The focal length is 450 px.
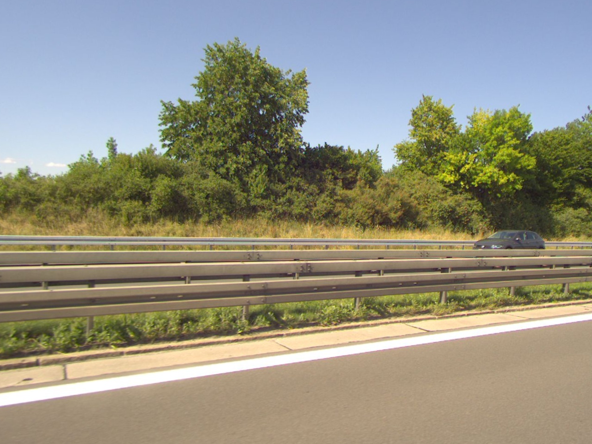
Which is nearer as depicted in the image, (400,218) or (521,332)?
(521,332)

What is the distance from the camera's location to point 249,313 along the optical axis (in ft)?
21.6

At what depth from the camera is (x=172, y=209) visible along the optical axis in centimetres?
2483

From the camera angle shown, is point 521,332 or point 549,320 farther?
point 549,320

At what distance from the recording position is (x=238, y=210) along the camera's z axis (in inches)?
1050

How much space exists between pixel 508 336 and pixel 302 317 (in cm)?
291

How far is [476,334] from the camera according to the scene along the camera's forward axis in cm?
636

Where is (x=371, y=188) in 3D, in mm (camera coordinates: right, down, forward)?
(5419, -2277, 32377)

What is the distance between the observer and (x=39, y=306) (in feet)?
16.3

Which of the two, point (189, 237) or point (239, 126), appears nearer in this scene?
point (189, 237)

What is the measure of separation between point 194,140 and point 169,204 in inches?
240

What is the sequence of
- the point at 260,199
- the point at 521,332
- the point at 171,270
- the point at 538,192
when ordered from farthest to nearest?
the point at 538,192 > the point at 260,199 > the point at 521,332 > the point at 171,270

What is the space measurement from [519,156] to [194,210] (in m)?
25.9

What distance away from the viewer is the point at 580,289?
34.4ft

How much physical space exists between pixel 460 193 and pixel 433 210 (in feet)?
11.9

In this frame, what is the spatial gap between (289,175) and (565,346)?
24708 mm

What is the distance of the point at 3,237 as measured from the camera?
53.1 feet

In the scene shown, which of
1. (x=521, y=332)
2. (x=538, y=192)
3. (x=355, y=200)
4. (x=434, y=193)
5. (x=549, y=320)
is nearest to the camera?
(x=521, y=332)

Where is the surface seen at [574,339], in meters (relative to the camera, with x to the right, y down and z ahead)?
(3.85, 1.56, 6.17)

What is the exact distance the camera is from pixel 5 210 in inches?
820

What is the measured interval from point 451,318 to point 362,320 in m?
1.57

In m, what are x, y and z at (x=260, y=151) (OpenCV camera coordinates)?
(-2.24, -4.26, 28.68)

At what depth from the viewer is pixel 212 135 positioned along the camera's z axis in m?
28.8
